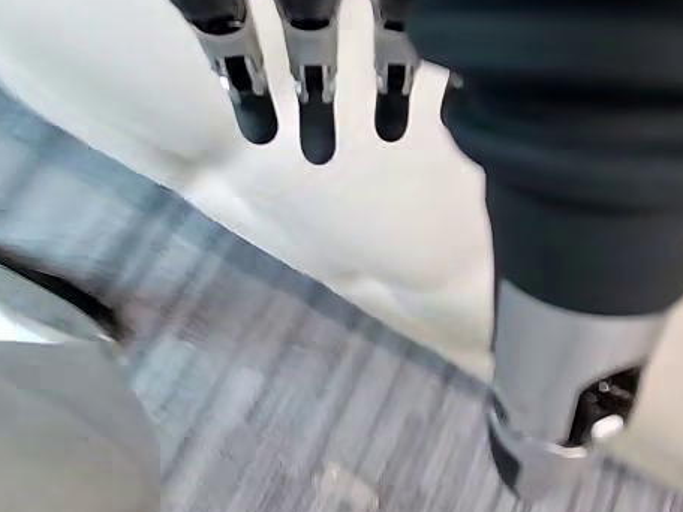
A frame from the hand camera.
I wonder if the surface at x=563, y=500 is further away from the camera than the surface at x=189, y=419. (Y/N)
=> Y
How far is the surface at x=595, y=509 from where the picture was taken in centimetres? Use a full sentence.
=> From the lens, the surface at x=595, y=509 is about 90.3 centimeters away.
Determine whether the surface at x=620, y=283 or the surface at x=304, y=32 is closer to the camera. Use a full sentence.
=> Between the surface at x=620, y=283 and the surface at x=304, y=32, the one that comes first in depth is the surface at x=620, y=283.
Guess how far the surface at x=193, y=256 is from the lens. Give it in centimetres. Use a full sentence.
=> Along the camera's viewing axis, the surface at x=193, y=256 is 65.2 centimeters out.
